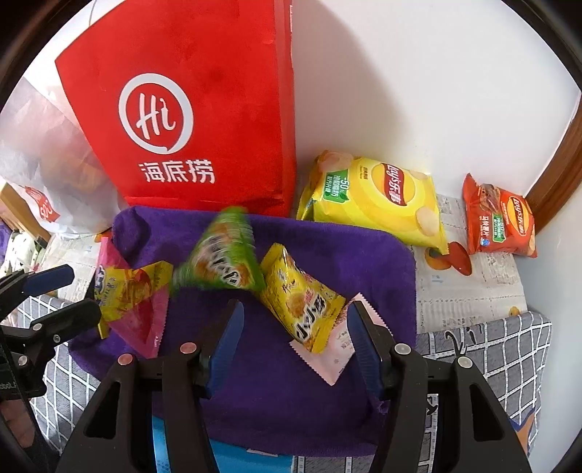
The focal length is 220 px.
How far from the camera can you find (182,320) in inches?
7.56

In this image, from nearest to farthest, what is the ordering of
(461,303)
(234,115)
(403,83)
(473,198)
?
(234,115), (403,83), (461,303), (473,198)

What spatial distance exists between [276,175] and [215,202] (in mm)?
77

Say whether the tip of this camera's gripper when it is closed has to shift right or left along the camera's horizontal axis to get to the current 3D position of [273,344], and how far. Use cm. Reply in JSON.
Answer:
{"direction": "left", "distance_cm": 2.1}

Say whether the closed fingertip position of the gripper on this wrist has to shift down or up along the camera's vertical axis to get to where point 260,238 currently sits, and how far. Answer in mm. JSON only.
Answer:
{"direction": "up", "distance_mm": 47}

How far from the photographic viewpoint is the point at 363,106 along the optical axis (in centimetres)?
21.5

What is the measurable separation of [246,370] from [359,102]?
11.83 inches

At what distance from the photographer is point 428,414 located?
138 millimetres

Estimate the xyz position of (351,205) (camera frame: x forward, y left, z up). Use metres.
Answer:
(0.227, -0.058, 0.045)

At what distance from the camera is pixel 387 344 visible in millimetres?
70

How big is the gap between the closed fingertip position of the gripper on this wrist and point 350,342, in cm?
7.0

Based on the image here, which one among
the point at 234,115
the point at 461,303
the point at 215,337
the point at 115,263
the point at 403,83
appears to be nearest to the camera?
the point at 215,337

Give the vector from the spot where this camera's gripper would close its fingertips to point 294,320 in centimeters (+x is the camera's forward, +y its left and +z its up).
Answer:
(3.6, 0.2, -1.9)

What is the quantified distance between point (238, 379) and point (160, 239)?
0.620ft

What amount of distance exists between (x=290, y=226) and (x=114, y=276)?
0.176 metres

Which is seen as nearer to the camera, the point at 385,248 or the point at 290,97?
the point at 290,97

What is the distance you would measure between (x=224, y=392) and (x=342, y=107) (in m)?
0.318

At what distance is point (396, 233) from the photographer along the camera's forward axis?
8.95 inches

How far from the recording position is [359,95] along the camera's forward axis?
8.02 inches

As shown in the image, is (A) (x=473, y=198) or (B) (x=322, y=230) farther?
(A) (x=473, y=198)

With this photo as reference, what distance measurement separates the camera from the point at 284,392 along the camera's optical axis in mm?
161

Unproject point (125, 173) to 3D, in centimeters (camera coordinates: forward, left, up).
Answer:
(19.3, 19.6, 8.6)

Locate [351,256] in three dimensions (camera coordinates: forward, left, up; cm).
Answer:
(22.0, -5.6, -0.8)

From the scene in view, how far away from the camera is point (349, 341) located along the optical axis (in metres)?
0.169

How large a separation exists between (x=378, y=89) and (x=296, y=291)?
0.760ft

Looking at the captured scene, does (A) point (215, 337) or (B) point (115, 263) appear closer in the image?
(A) point (215, 337)

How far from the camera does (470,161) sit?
0.795ft
